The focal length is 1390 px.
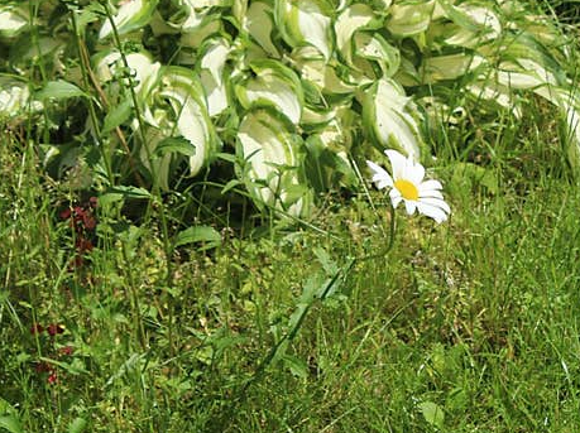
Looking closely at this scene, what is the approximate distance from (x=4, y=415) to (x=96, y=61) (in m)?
0.87

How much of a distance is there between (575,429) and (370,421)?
1.16 feet

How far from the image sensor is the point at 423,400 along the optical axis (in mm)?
2432

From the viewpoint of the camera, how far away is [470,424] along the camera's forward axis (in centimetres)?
243

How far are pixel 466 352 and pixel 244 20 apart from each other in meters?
0.99

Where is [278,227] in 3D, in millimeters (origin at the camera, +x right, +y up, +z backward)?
(-23, -23, -2835)

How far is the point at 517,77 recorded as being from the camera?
125 inches

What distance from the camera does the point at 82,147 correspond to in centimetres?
289

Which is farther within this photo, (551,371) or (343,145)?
(343,145)

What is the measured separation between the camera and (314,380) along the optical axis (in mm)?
2516

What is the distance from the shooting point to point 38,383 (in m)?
2.46

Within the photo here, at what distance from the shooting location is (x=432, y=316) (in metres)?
2.64

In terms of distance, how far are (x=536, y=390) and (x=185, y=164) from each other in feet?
3.11

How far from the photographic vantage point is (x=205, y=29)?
119 inches

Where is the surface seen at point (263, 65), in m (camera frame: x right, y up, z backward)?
(-0.06, 0.32, -2.99)

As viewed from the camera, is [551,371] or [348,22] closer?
[551,371]

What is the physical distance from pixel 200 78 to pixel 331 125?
0.98ft

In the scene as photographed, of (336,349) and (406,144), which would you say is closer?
(336,349)

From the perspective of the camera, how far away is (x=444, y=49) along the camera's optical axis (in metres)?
3.22

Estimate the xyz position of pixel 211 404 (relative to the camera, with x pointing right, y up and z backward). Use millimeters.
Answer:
(-132, -319, -2363)

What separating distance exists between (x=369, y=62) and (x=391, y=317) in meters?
0.74
